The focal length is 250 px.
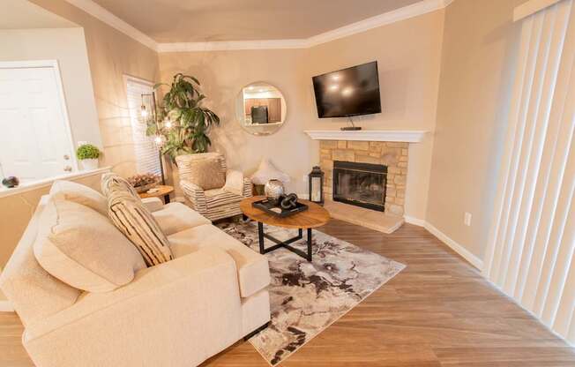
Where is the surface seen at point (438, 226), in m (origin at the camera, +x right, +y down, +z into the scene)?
(1.82, 0.52, 3.02)

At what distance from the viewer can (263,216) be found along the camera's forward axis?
7.81ft

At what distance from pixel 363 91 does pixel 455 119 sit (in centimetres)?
116

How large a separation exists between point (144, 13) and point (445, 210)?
4.23 m

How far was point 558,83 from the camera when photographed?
5.26 feet

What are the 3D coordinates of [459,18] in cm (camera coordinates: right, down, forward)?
(177, -170, 258)

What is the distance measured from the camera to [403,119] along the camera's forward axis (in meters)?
3.27

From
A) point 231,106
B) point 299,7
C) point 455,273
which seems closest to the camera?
point 455,273

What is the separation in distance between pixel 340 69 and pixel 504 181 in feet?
8.49

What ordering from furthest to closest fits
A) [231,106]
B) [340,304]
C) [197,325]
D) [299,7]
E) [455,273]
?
1. [231,106]
2. [299,7]
3. [455,273]
4. [340,304]
5. [197,325]

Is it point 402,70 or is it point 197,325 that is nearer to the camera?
point 197,325

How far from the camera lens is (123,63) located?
3289 mm

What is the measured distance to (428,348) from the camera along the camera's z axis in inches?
60.8

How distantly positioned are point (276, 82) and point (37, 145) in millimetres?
3268

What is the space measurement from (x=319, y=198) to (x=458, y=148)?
2.03 metres

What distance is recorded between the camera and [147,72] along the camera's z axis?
12.5ft

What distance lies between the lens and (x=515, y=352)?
1.51 meters

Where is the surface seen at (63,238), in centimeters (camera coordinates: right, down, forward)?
(-91, 22, 101)

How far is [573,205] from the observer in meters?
1.50

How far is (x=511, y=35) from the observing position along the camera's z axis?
6.58ft

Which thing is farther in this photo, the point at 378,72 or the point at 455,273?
the point at 378,72

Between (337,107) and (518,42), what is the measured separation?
203 cm

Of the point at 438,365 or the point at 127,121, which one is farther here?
the point at 127,121
